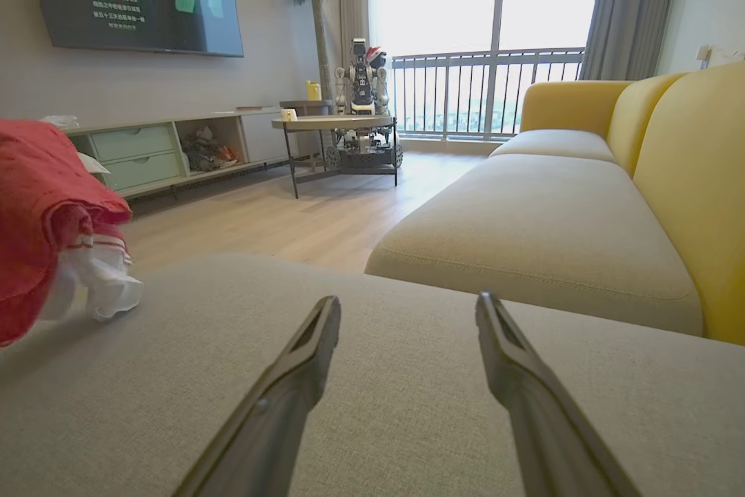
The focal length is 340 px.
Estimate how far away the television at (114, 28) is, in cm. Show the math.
Actual span ≈ 122.1 cm
Opposite edges: (47, 28), (239, 28)
Apparent span = 239 - 47 = 192 px
Depth = focal length × actual span / apparent span = 340 × 122.1 / 192 = 216.2 cm
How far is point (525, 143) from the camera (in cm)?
175.9
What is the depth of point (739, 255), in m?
0.458
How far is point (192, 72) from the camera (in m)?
2.367
